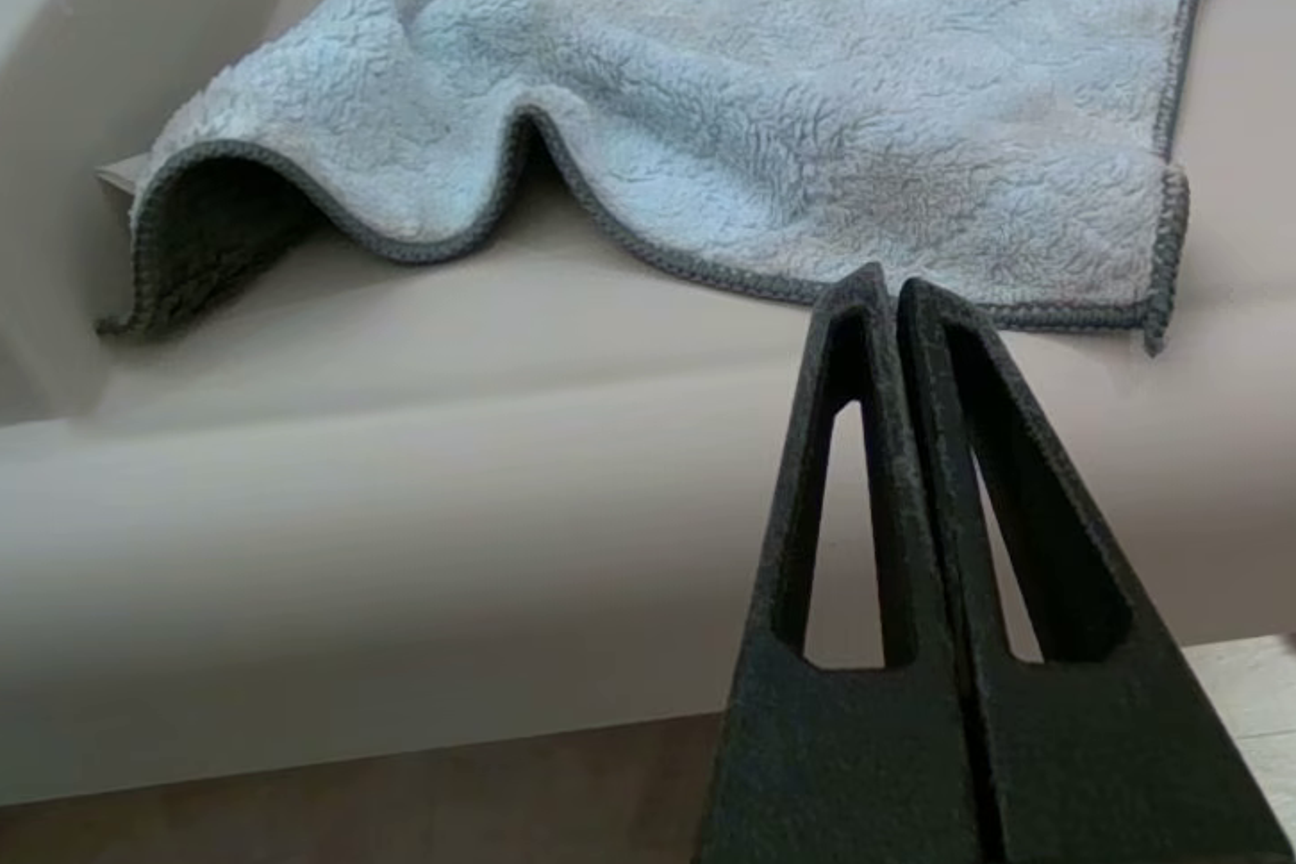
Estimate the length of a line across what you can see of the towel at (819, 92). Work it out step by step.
Physical span ≈ 21.4 cm
Edges: (211, 82), (1179, 98)
Span in the image = √((1179 − 211)² + (98 − 82)²) = 968 px
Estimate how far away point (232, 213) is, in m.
0.237
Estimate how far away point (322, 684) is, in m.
0.215
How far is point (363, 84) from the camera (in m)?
0.251
